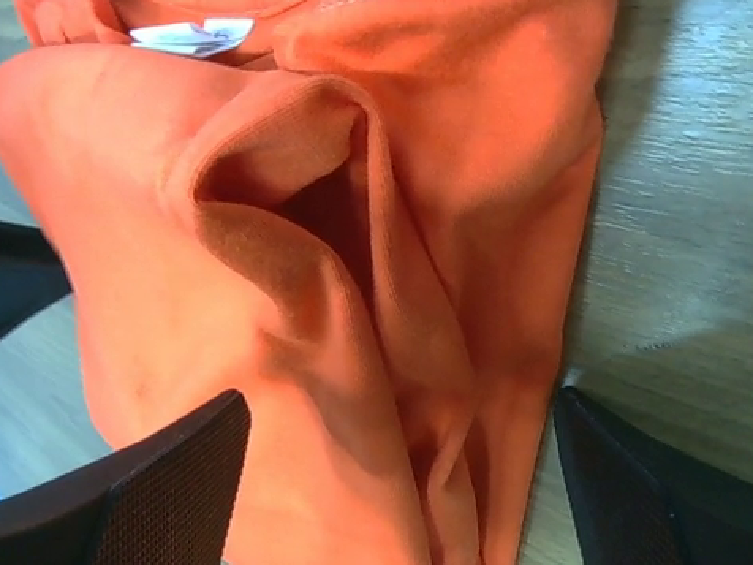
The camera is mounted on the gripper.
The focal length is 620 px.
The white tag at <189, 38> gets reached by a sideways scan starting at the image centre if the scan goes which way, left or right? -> left
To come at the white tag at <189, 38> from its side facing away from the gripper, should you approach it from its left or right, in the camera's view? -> left
